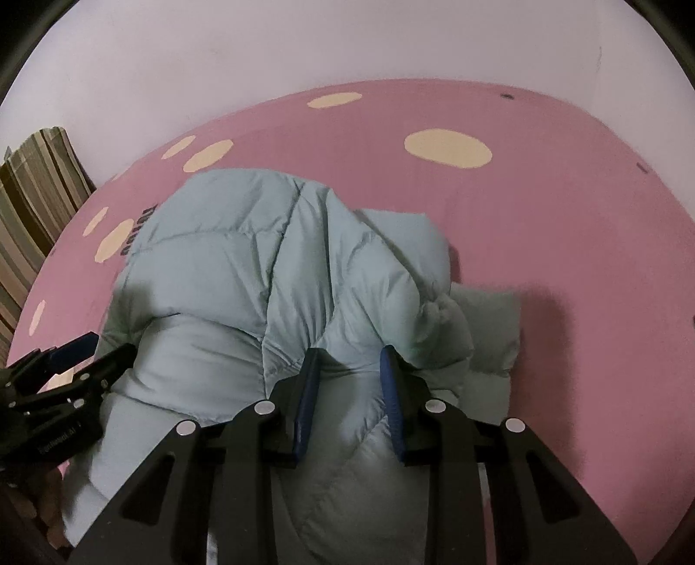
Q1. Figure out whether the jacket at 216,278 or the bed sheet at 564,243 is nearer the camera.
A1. the jacket

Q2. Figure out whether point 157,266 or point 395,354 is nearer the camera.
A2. point 395,354

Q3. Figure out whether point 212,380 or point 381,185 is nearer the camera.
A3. point 212,380

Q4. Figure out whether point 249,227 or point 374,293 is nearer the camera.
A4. point 374,293

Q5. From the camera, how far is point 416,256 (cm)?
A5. around 12.9cm

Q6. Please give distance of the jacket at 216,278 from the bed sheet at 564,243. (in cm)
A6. around 25.8cm

